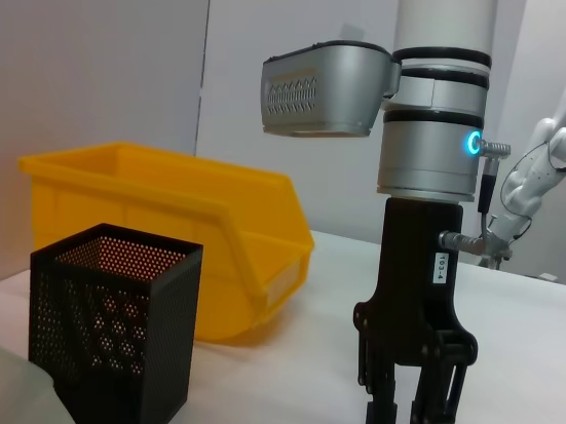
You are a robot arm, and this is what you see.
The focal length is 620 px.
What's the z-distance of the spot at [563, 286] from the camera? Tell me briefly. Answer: Roughly 75.8 centimeters from the viewpoint.
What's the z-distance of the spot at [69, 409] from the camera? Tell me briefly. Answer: Roughly 35.8 centimeters from the viewpoint.
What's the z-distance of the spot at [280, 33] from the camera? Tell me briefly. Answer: Roughly 84.8 centimeters from the viewpoint.
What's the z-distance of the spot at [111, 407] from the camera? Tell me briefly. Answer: Roughly 35.0 centimeters from the viewpoint.
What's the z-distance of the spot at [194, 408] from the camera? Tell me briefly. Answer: Roughly 41.5 centimeters from the viewpoint.
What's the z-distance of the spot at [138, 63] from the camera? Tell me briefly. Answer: Roughly 71.3 centimeters from the viewpoint.
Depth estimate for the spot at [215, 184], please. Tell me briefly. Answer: It's roughly 59.7 centimeters from the lens.
